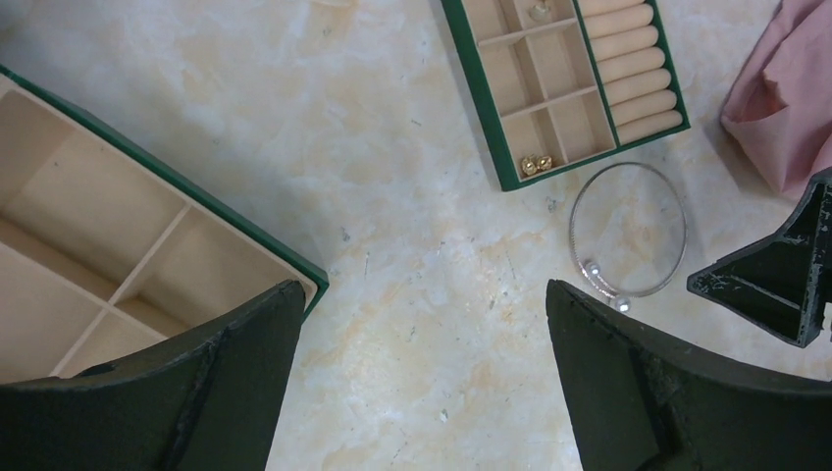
Input: If I wanted my jaws lined up with the tiny gold-coloured bead at column 527, row 164, how far would I slide sideways? I need it in cm. Return JSON. Use signs: + is right.
Output: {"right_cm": 7.5}
Input: how far sideways is the small tan wooden compartment tray at column 111, row 308 from the tool tip
I need it in cm. Return JSON. Use signs: + is right.
Output: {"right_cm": -16.2}
Input: What is the depth gap between the gripper fingertips and the small tan wooden compartment tray at column 111, row 308, along the approach direction only? I need it in cm. Return JSON.
Output: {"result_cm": 2.9}
